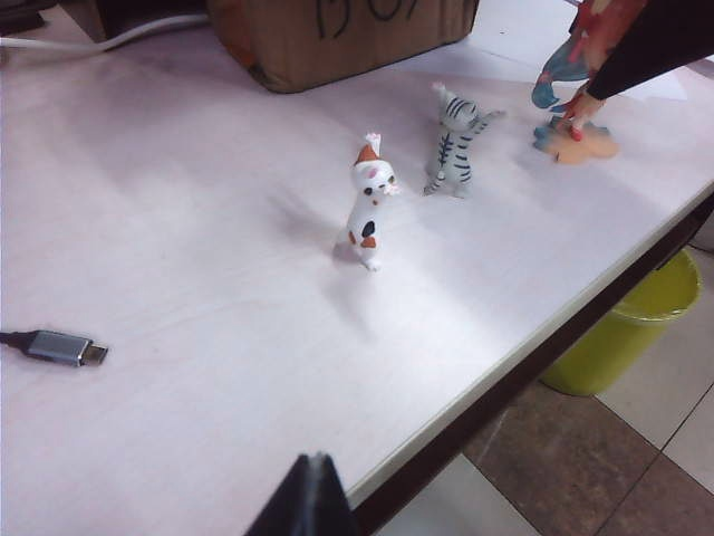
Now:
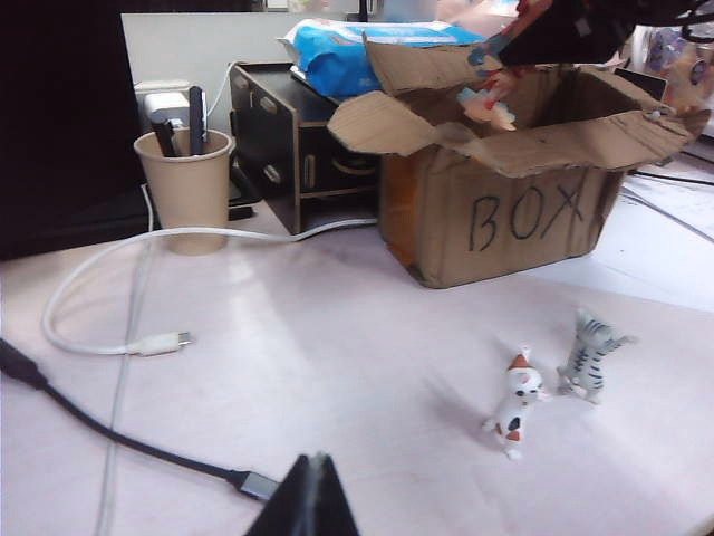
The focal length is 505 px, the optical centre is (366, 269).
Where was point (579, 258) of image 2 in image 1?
[455, 44]
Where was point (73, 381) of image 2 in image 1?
out of view
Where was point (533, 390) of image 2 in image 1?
[382, 184]
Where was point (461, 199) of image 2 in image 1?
out of view
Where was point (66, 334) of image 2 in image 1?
out of view
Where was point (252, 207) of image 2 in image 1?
[42, 14]
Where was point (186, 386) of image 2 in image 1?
out of view
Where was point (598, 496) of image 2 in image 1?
[463, 292]
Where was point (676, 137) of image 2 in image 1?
out of view
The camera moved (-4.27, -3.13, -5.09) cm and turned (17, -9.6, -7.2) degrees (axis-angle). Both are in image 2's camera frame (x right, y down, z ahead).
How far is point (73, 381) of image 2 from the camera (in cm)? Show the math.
Same point in image 1: out of view, so can't triangulate
Depth by eye: about 31.4 cm
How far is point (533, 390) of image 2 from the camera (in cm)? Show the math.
Same point in image 1: (382, 184)
Lens distortion: small
Without the rotation = (382, 184) rotated by (-17, 9.6, 7.2) degrees = (469, 343)
Parallax in x = 469 - 533 = -64 px
Pixels from centre = 469 - 366 = 103 px
Depth = (focal length * move right - pixels from centre * move ahead) / parallax = (505 * (-4.27) - 103 * (-5.09)) / (-64) = (-2156.35 - (-524.27)) / (-64) = -1632.08 / (-64) = 25.5 cm
